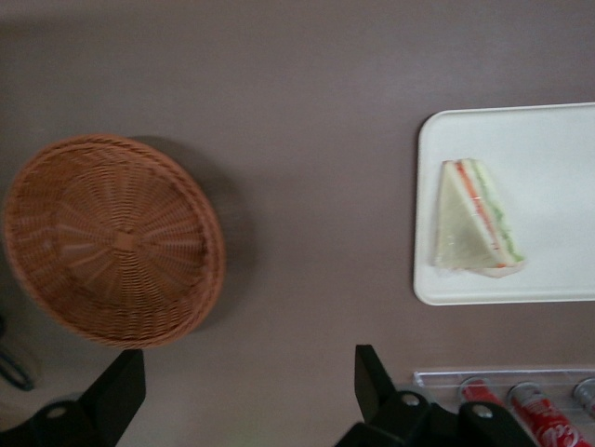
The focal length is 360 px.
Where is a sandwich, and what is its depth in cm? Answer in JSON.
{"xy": [474, 218], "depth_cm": 47.6}
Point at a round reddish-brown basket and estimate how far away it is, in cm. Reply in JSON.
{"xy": [112, 237], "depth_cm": 50.3}
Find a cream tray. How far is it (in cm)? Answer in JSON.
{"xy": [538, 148], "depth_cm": 45.3}
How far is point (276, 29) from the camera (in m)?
0.431
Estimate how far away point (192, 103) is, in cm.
45.9
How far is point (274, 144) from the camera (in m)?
0.470
